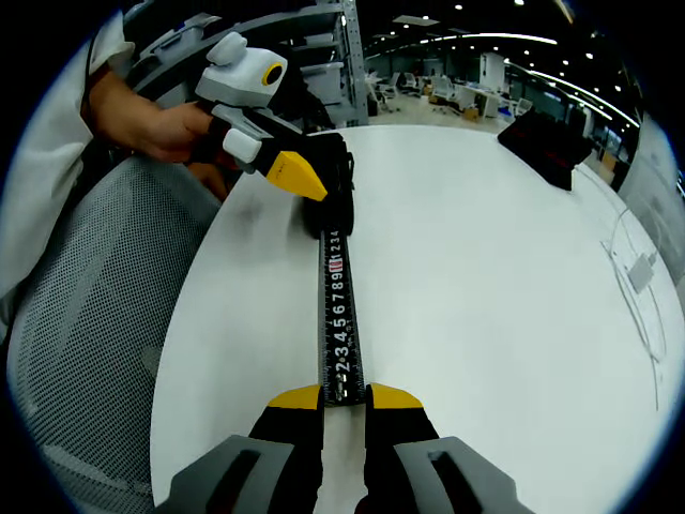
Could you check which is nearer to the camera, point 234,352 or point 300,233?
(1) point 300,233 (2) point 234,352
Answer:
2
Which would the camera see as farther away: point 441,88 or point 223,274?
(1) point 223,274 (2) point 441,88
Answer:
2
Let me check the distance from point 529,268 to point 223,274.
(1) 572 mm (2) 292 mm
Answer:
2
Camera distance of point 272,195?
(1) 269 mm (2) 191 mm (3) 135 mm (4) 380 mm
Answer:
1
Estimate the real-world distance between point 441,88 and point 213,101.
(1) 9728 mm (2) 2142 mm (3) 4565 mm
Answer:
3
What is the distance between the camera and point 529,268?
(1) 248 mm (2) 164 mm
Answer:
2
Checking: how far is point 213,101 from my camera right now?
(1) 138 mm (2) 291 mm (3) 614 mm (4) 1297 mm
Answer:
1
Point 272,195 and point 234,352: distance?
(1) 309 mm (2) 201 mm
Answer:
2
